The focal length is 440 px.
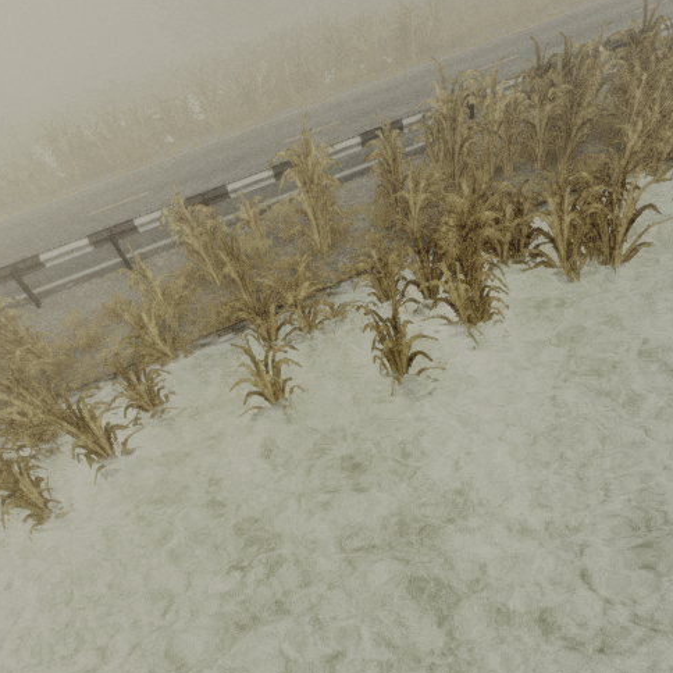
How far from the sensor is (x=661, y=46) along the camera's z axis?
7791mm

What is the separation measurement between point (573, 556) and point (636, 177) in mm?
4379

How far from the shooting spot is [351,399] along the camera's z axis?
6.23m

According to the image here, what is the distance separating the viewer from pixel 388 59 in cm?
2139

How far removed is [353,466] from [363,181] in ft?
22.4

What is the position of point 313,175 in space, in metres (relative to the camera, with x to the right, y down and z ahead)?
(-0.37, -2.49, 6.99)

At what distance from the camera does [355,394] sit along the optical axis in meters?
6.30

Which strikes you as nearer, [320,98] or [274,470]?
[274,470]

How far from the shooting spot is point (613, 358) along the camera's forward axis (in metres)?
5.58

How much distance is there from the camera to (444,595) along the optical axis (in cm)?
411

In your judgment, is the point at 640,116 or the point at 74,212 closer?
the point at 640,116

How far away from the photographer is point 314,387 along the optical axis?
6584mm

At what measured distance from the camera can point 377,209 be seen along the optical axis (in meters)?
7.96

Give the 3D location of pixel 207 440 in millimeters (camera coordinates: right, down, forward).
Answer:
(-1846, 1485, 6256)

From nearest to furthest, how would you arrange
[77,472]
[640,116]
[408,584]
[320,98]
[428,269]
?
1. [408,584]
2. [428,269]
3. [77,472]
4. [640,116]
5. [320,98]

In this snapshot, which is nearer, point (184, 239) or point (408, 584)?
point (408, 584)

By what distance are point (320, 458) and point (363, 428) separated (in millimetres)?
679

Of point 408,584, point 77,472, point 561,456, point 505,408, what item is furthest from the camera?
point 77,472

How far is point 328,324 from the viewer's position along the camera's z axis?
7.10 metres

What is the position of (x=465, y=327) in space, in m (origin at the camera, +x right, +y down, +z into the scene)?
(1.73, -0.12, 6.09)

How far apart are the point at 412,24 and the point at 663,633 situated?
20.4 meters
